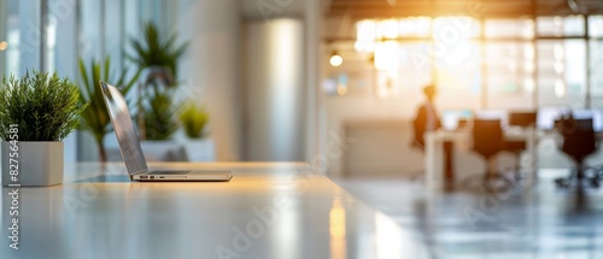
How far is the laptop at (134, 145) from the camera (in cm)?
181.7
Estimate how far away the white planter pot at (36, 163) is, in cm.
153.2
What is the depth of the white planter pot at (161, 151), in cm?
560.0
